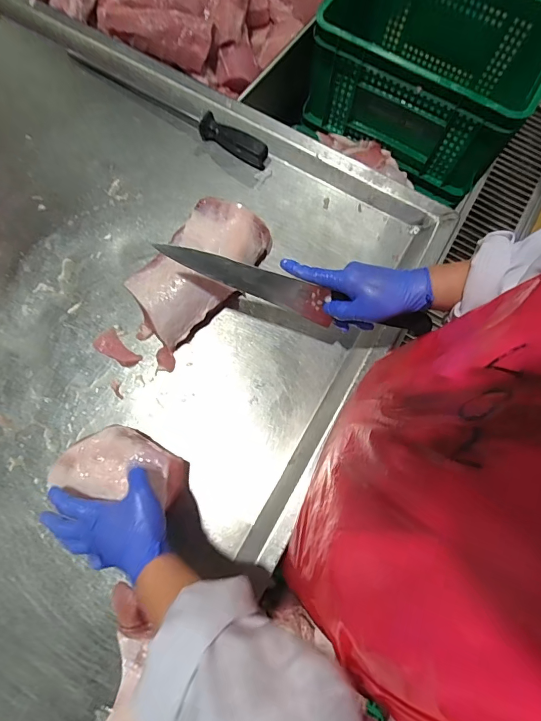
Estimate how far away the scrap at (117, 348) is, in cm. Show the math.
Edge pixels: (100, 334), (133, 367)
Actual span ≈ 6.8 cm
Apparent span = √((133 - 100)² + (367 - 334)²) = 47 px
Focal length ≈ 400 px
Depth = focal length × actual span / apparent span = 400 × 6.8 / 47 = 57.9 cm
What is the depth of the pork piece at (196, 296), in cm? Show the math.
Edge pixels: (246, 207), (139, 339)
Actual span ≈ 24.9 cm
Apparent span = √((246 - 139)² + (339 - 207)²) = 170 px
Depth = focal length × actual span / apparent span = 400 × 24.9 / 170 = 58.6 cm
